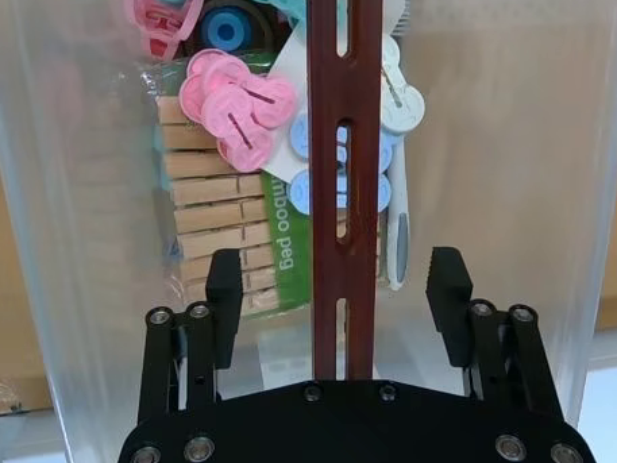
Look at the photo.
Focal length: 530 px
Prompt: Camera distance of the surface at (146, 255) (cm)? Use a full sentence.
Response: Looking through the camera, the surface at (146, 255) is about 31.0 centimeters away.

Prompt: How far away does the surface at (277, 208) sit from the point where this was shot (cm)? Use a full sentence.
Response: The distance from the camera to the surface at (277, 208) is 29.2 centimeters.

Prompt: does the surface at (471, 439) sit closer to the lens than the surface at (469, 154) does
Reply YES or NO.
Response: YES

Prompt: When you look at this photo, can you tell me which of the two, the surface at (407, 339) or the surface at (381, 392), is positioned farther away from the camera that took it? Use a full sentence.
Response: Of the surface at (407, 339) and the surface at (381, 392), the one sitting further away is the surface at (407, 339).

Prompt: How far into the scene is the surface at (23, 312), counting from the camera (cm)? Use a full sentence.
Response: The surface at (23, 312) sits 33.2 centimeters from the camera.

